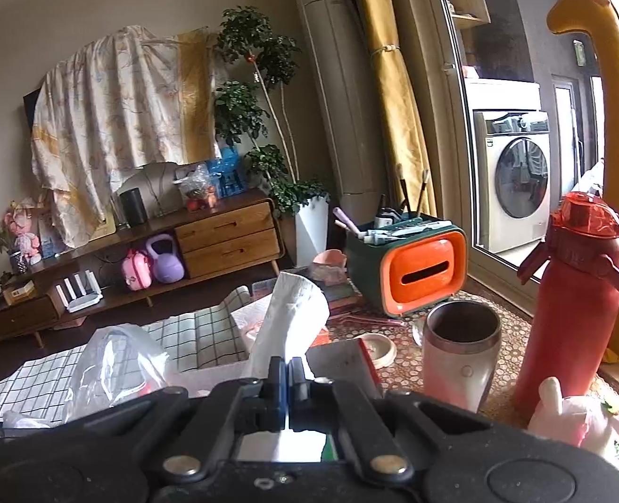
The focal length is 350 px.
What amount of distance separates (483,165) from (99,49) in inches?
84.84

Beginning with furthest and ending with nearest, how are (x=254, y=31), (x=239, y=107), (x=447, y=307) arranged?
(x=239, y=107) → (x=254, y=31) → (x=447, y=307)

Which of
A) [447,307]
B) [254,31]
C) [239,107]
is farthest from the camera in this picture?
[239,107]

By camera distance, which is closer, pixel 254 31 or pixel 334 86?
pixel 254 31

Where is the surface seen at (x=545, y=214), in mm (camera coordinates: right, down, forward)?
(1493, -265, 1853)

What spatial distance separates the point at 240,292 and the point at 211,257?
1.082 m

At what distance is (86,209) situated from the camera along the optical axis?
1.703 meters

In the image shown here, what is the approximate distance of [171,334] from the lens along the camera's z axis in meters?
0.671

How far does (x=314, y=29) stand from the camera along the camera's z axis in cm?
154.1

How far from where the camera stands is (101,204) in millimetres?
1704

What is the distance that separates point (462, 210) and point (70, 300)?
2249 millimetres

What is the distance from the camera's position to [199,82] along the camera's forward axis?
1711mm

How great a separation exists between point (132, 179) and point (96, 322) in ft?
2.903

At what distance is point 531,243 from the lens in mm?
1851

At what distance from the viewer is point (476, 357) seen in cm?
30.3

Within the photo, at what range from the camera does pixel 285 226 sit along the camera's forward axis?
1855mm

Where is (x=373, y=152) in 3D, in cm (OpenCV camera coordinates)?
(32.8, -50.9, 172.5)

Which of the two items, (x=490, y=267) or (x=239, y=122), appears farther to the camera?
(x=239, y=122)

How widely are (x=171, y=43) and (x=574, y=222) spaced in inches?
79.61

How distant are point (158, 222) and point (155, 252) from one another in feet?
0.586

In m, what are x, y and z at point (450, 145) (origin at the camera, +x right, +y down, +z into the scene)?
(0.689, -0.524, 1.561)

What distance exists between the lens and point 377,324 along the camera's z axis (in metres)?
0.589
